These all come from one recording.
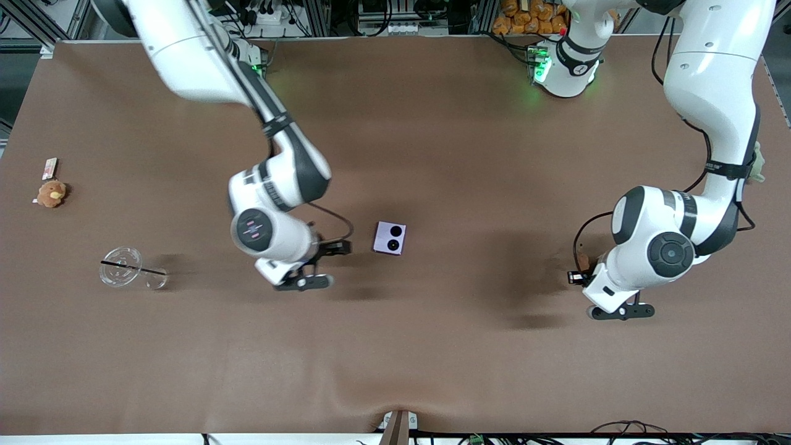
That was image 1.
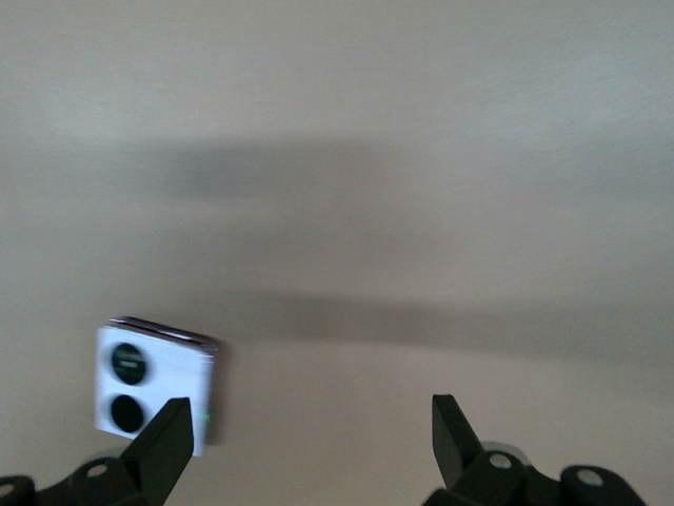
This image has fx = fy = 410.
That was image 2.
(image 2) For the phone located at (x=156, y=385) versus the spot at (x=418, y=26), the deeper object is the phone located at (x=156, y=385).
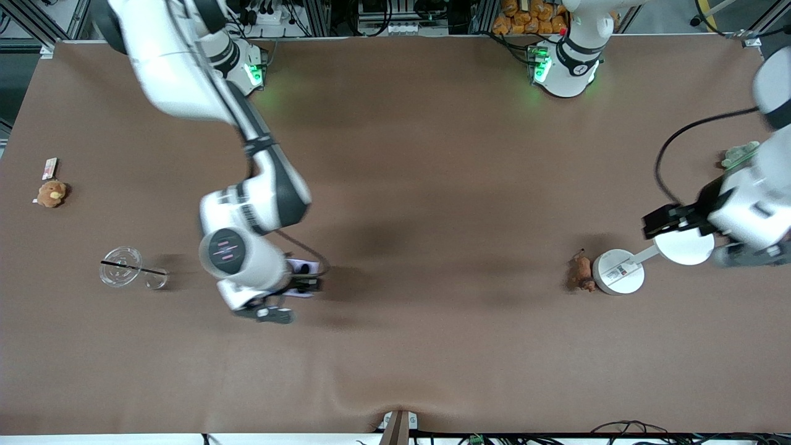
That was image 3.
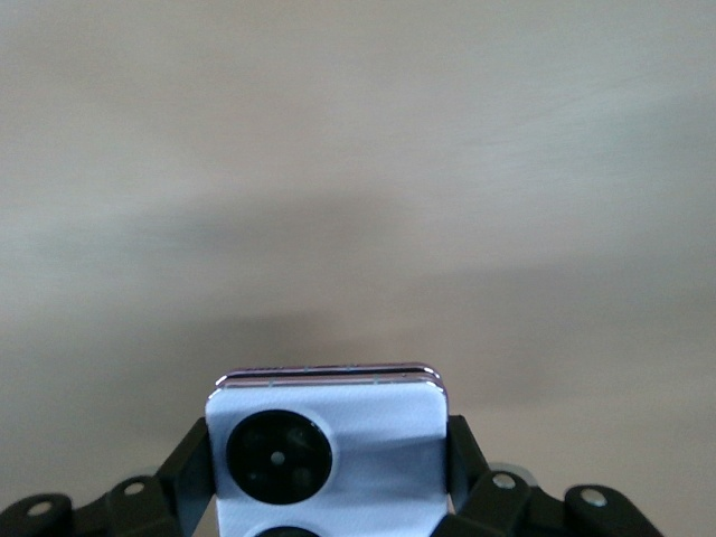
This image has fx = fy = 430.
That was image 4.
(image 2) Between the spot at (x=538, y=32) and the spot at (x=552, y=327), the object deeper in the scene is the spot at (x=552, y=327).
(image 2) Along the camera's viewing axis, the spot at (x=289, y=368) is 263 millimetres out.
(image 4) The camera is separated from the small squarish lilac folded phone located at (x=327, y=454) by 130 millimetres.
